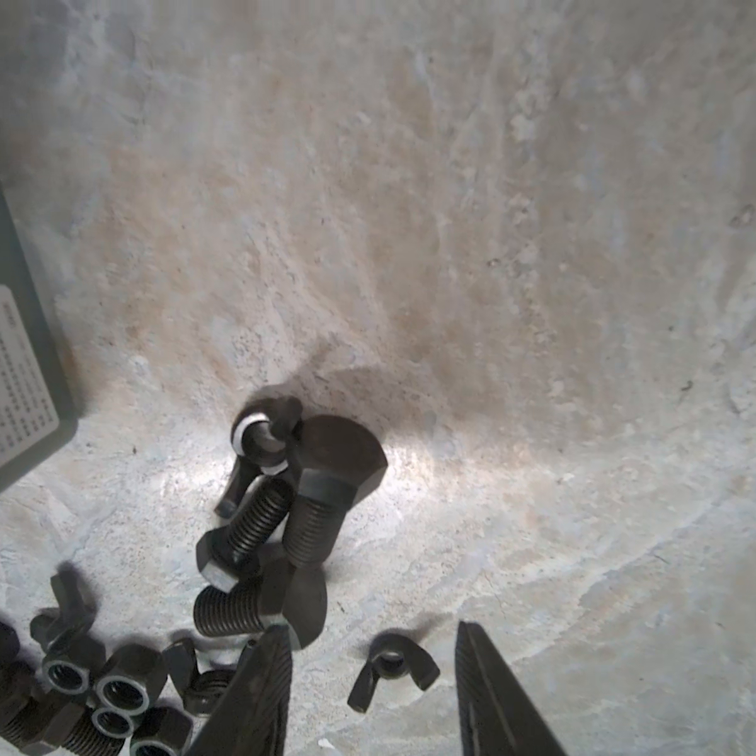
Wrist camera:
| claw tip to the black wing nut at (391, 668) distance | 7.3 cm. |
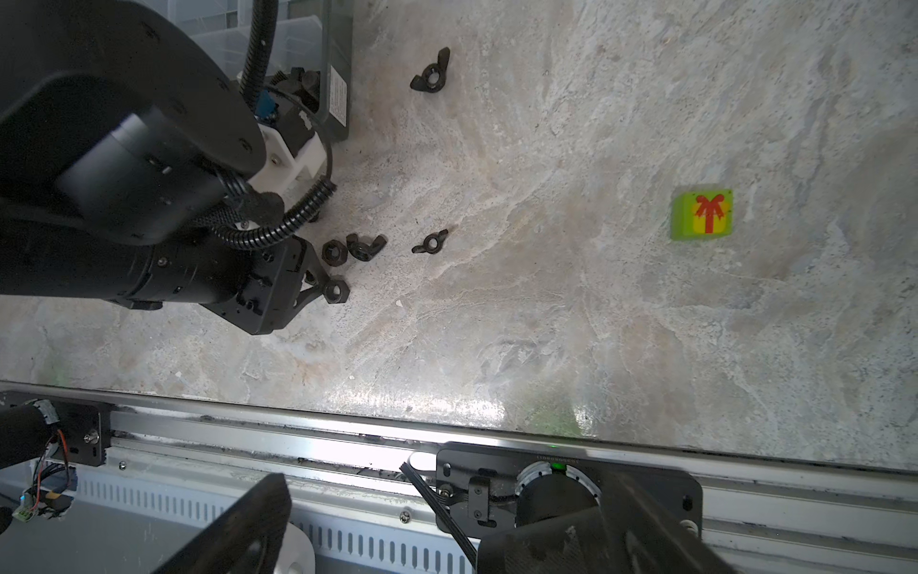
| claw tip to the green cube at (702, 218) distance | 24.0 cm. |
